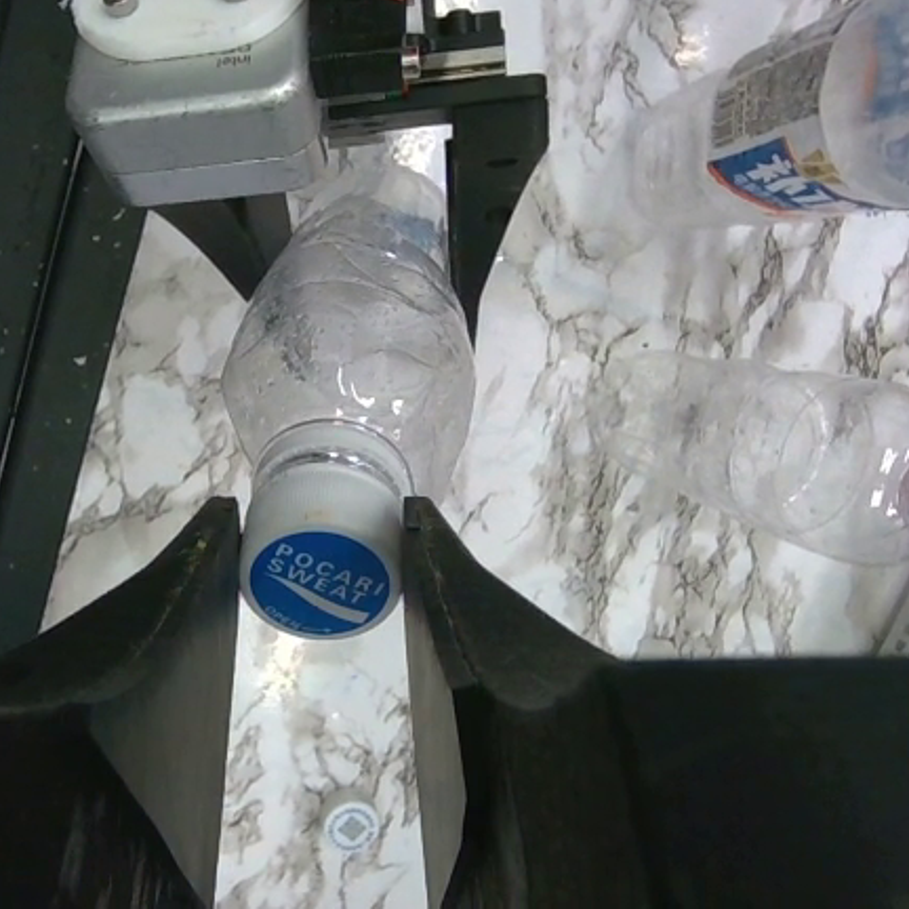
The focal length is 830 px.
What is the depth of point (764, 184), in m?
0.304
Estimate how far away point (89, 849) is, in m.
0.068
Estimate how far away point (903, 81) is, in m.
0.247
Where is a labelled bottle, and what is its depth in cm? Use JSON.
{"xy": [882, 108], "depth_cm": 25.1}
